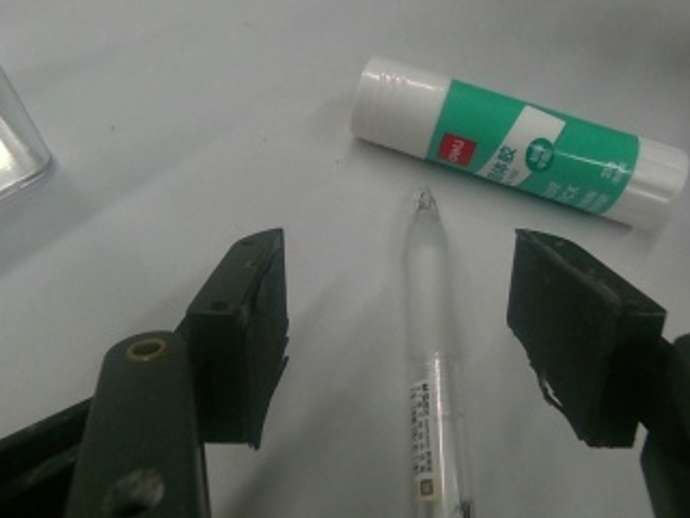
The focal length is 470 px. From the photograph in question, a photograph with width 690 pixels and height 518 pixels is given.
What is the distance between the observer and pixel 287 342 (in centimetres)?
11.7

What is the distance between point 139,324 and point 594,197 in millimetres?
131

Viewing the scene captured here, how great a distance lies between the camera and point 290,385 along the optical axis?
0.112 meters

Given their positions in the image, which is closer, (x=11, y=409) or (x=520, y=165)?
(x=11, y=409)

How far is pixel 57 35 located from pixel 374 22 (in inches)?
4.90

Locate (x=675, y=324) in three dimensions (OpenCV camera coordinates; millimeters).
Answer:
(94, 19, 131)

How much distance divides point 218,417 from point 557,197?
11.9 centimetres

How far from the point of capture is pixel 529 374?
11.8 centimetres

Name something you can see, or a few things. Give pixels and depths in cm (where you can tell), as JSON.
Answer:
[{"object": "glue stick", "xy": [520, 156], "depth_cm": 13.5}, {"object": "clear pen", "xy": [438, 357]}]

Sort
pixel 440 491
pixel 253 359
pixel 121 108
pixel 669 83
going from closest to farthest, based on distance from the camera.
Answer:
1. pixel 253 359
2. pixel 440 491
3. pixel 121 108
4. pixel 669 83

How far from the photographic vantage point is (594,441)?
7.2 centimetres

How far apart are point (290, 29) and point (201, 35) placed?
3.5 centimetres

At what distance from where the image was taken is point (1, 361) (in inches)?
4.30

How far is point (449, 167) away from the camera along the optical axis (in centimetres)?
15.6

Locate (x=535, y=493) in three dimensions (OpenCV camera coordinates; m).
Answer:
(0.043, 0.052, 0.103)

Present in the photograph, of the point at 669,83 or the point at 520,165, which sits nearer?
the point at 520,165

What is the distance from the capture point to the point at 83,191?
0.138 meters

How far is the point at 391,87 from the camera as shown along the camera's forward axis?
138mm
